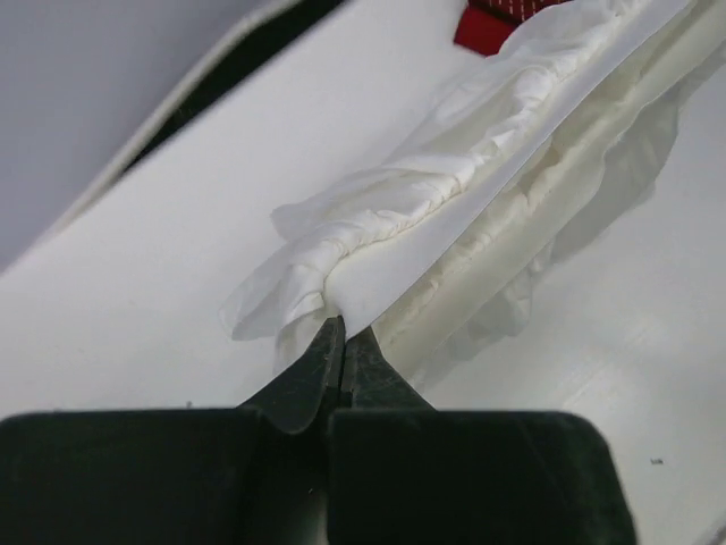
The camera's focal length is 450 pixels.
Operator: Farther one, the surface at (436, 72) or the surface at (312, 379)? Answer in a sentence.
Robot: My answer is the surface at (436, 72).
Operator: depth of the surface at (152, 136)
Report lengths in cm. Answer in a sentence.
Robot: The depth is 57.7 cm.
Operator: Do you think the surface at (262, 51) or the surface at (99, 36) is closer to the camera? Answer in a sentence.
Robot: That's the surface at (99, 36).
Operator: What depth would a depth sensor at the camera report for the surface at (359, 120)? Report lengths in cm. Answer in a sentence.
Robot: I'd estimate 55.5 cm.
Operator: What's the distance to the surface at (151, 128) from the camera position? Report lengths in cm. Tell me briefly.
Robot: Roughly 57.1 cm from the viewpoint.
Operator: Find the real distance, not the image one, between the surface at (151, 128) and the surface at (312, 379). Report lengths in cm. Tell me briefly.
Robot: Best guess: 59.0 cm.
